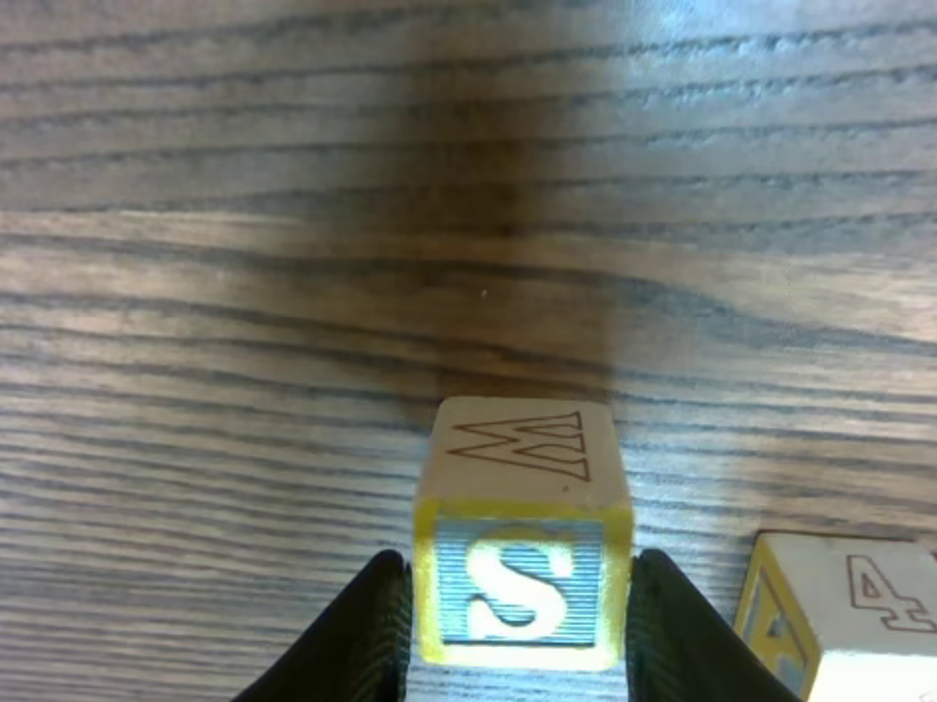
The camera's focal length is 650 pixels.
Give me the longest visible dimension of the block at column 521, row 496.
41 millimetres

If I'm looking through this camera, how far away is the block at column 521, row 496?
84 millimetres

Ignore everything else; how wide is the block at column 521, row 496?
28 millimetres

